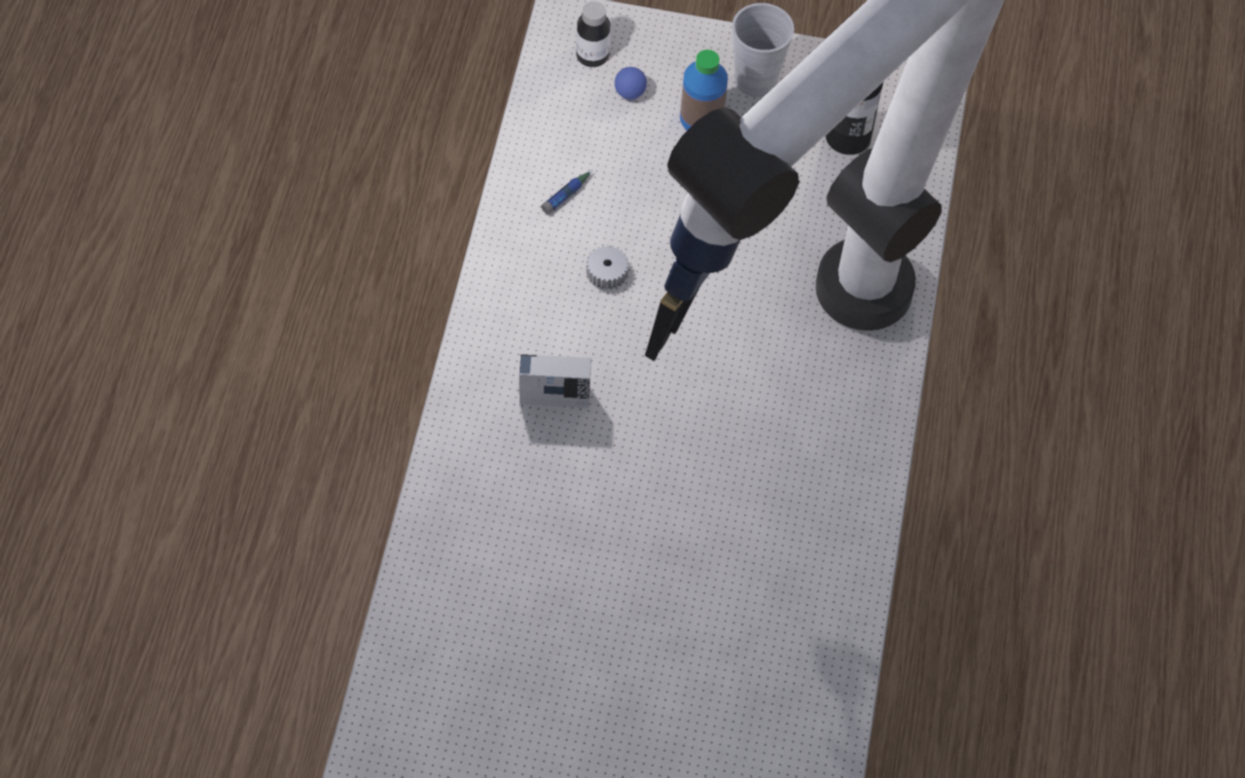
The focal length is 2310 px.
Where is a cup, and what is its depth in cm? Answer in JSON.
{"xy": [760, 47], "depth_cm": 300.9}
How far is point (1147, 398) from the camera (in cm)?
352.8
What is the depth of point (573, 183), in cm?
291.3
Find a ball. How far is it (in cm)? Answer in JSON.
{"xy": [630, 83], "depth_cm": 296.6}
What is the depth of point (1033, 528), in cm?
341.0
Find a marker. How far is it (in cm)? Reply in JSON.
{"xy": [564, 193], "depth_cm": 290.6}
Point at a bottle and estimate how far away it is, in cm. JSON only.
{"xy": [702, 88], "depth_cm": 289.8}
